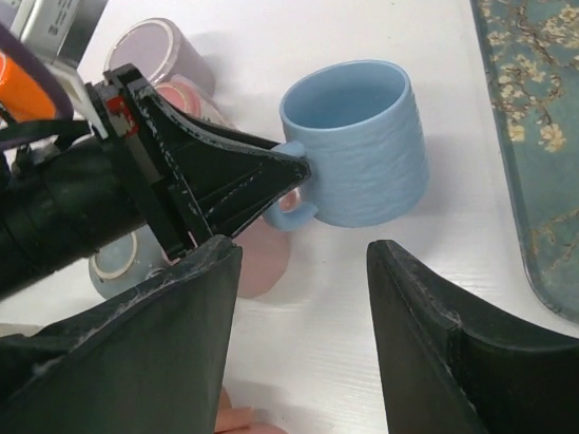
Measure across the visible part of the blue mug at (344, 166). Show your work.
True span ≈ 12.1 cm
Endpoints: (339, 64), (348, 226)
Span in the image = sqrt((348 - 339)^2 + (226 - 64)^2) = 162 px
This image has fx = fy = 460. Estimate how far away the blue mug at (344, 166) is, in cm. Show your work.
Depth = focal length * true span / span in the image = 460 * 12.1 / 162 = 34.4 cm
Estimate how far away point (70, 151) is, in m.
0.23
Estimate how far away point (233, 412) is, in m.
0.36
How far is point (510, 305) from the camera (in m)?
0.36
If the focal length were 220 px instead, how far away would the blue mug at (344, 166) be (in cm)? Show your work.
Depth = focal length * true span / span in the image = 220 * 12.1 / 162 = 16.4 cm
